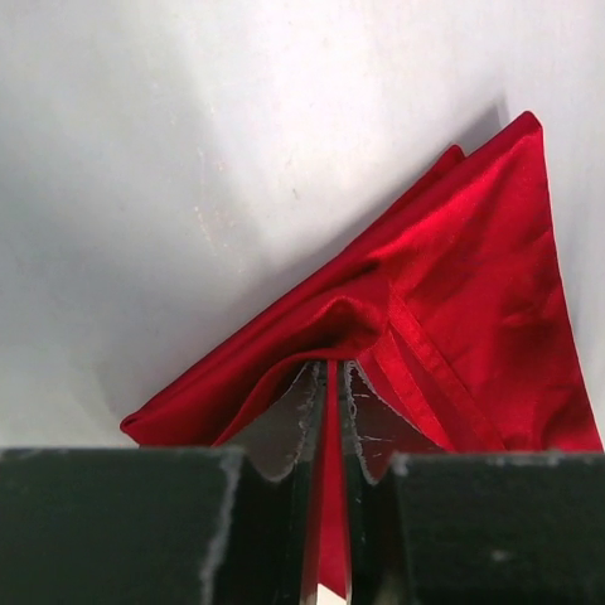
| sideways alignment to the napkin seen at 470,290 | 5.4 centimetres right |
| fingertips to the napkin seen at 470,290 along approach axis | 4.5 centimetres |
